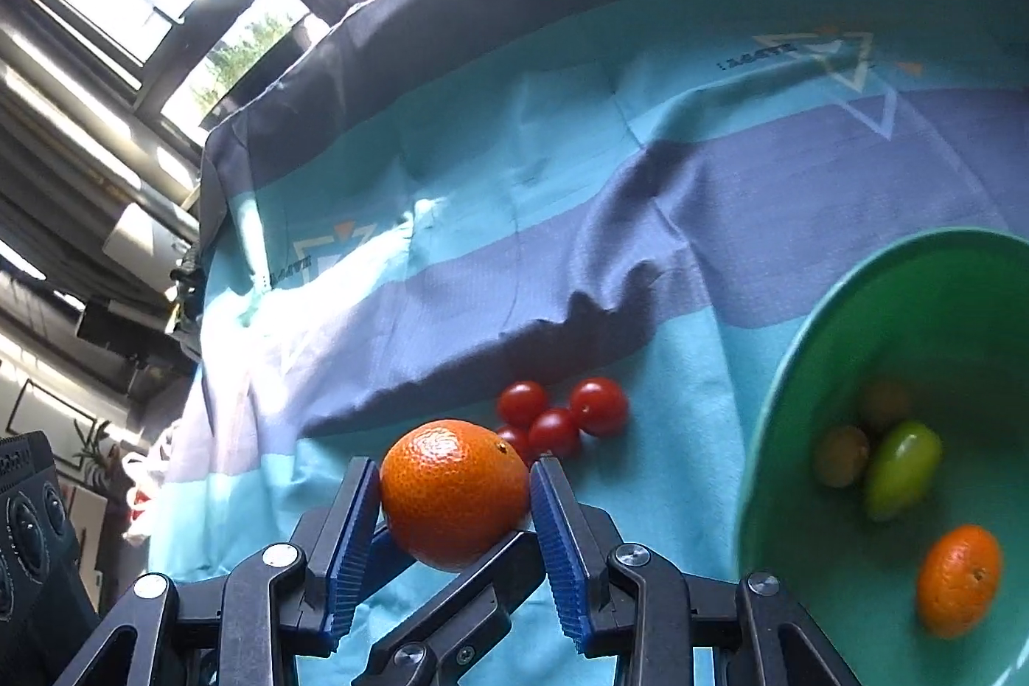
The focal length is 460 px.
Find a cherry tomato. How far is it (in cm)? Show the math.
Location: (553, 416)
Edge pixels: (528, 432), (580, 432)
Apparent size = 580 − 528 = 52 px
Real size ≈ 2.7 cm
Depth = focal length × real size ÷ apparent size = 460 × 2.7 ÷ 52 = 23.9 cm
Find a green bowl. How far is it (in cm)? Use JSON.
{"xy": [764, 431], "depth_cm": 11.1}
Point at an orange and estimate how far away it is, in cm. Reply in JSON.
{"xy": [454, 493], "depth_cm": 10.8}
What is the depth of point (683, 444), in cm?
17.8
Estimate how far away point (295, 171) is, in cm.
54.7
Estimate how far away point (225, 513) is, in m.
0.39
